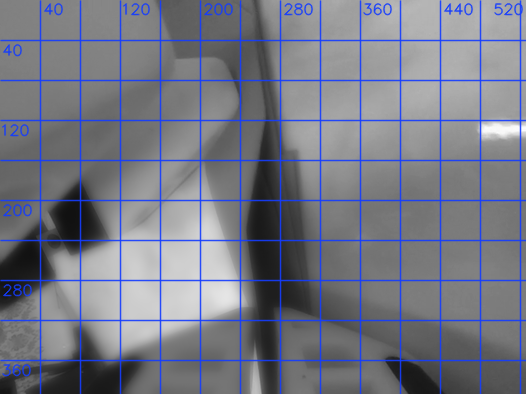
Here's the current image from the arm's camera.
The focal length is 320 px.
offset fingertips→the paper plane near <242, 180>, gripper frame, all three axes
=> Approximately 7 millimeters to the left, 34 millimeters up and 24 millimeters forward.
